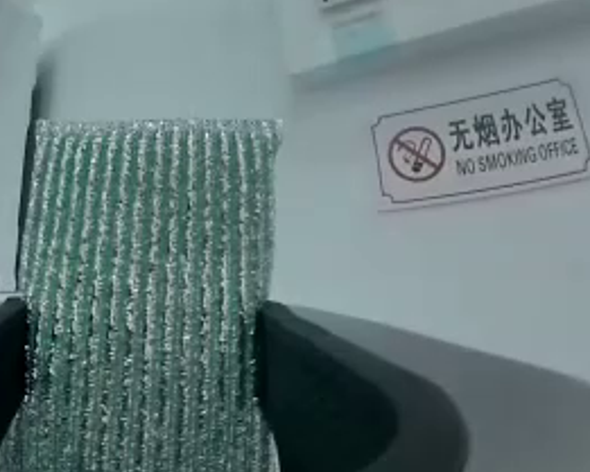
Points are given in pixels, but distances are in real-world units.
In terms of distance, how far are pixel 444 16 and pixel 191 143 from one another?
40.4 centimetres

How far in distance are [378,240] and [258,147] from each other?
34.9 centimetres

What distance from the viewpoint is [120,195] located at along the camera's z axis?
8.8 centimetres

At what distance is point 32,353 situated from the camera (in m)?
0.08

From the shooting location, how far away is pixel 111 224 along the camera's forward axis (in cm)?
8.7

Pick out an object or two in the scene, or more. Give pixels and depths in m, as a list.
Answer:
- scrubber (150,301): 0.087 m

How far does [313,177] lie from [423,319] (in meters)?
0.21

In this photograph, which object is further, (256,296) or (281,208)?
(281,208)

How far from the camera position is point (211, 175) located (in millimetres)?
95

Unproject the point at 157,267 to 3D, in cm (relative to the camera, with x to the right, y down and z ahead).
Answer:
(-3.6, 1.0, 8.9)

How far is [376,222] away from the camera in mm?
434

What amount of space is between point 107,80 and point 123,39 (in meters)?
0.10

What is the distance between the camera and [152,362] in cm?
8.5

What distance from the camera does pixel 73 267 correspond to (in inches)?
3.31

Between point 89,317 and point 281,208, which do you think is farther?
point 281,208

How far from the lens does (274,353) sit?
8.8 cm

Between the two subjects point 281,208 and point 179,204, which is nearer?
point 179,204

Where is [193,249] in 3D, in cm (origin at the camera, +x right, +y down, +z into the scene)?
(-2.7, 0.4, 9.2)
